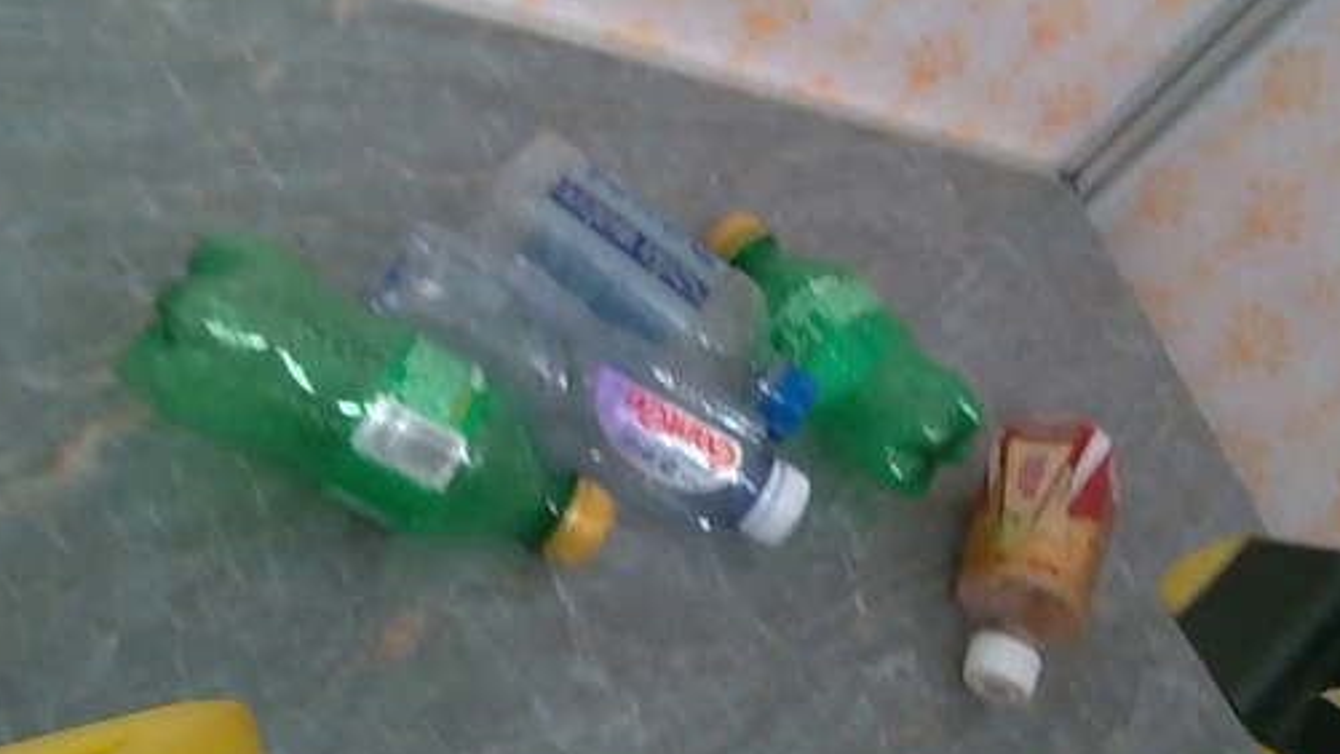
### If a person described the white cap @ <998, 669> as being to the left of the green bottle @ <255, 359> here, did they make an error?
yes

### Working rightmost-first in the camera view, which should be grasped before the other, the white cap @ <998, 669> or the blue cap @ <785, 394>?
the white cap

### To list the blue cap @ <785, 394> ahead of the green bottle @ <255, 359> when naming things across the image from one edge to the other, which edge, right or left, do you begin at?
right

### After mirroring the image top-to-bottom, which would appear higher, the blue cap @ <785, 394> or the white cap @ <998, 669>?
the white cap

